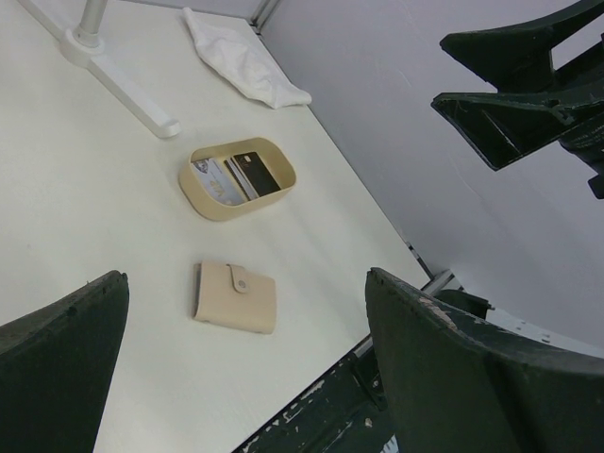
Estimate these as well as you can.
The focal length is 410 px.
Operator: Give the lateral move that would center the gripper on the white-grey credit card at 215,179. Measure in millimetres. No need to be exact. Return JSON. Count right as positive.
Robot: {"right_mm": -46}
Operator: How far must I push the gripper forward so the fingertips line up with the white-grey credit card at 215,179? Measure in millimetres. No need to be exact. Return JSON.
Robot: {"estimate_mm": 342}
